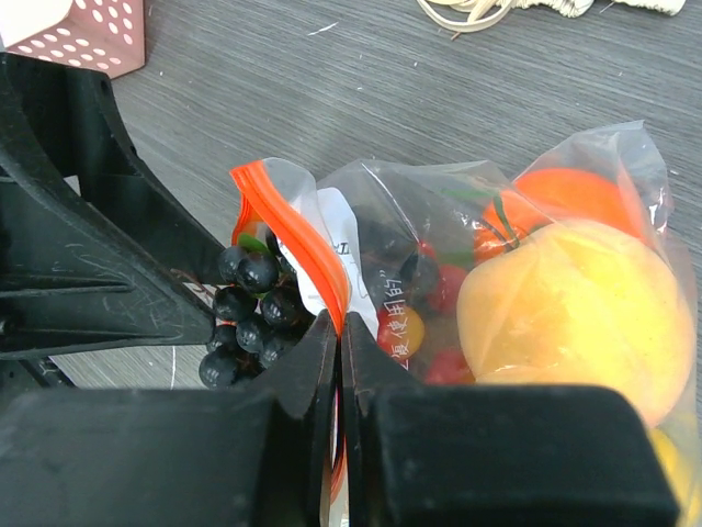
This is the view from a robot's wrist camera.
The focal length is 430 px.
Question: Which object lies further away from the lens, the surface at (606, 81) or the surface at (208, 240)?
Answer: The surface at (606, 81)

Question: Which object lies further away from the lens, the surface at (92, 417) or the surface at (325, 223)?
Answer: The surface at (325, 223)

Question: Which object lies further away from the lens, the surface at (547, 146) or the surface at (133, 273)?
Answer: The surface at (547, 146)

Question: What is the depth value of the surface at (40, 167) in centimetres?
Answer: 13.9 cm

